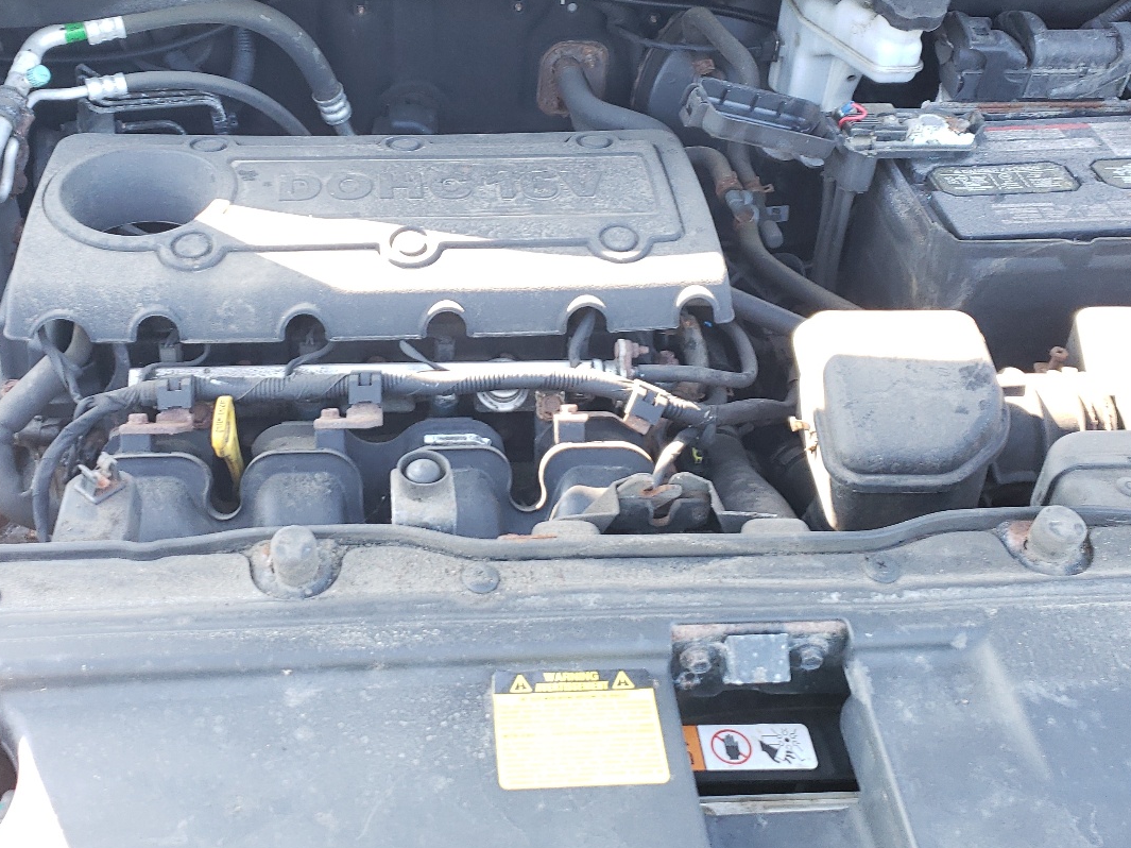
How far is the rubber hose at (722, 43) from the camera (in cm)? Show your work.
Endpoints: (692, 7), (758, 87)
Actual span ≈ 8.5 cm
Span in the image = √((758 - 692)² + (87 - 7)²) = 104 px
Focal length ≈ 1280 px
Distance from the camera = focal length · actual span / span in the image = 1280 · 8.5 / 104 = 104.6 cm
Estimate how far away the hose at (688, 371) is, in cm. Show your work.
Endpoints: (637, 376), (739, 324)
Actual span ≈ 8.0 cm
Span in the image = √((739 - 637)² + (376 - 324)²) = 114 px
Distance from the camera = focal length · actual span / span in the image = 1280 · 8.0 / 114 = 89.8 cm
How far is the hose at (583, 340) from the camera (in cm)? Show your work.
Endpoints: (588, 307), (574, 366)
Actual span ≈ 4.2 cm
Span in the image = √((588 - 574)² + (366 - 307)²) = 61 px
Distance from the camera = focal length · actual span / span in the image = 1280 · 4.2 / 61 = 88.1 cm
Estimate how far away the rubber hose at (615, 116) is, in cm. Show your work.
Endpoints: (563, 57), (666, 131)
Actual span ≈ 10.5 cm
Span in the image = √((666 - 563)² + (131 - 57)²) = 127 px
Distance from the camera = focal length · actual span / span in the image = 1280 · 10.5 / 127 = 105.8 cm
